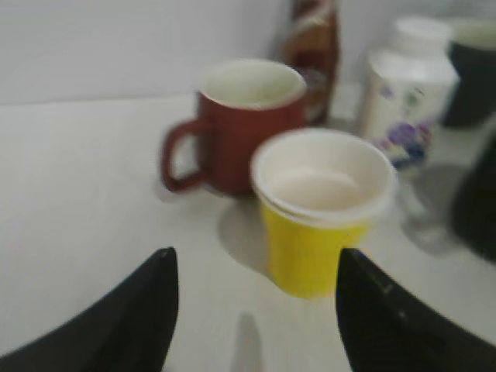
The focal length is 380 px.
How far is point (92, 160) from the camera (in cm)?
33.8
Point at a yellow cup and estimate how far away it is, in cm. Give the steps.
Pixel: (324, 182)
Endpoints: (269, 262), (350, 135)
Apparent size = √((350 − 269)² + (262 − 135)²) = 151 px
Physical size ≈ 9.0 cm
Distance = focal length × physical size ÷ apparent size = 380 × 9.0 ÷ 151 = 22.6 cm
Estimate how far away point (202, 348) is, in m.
0.206
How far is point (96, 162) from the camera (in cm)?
33.6
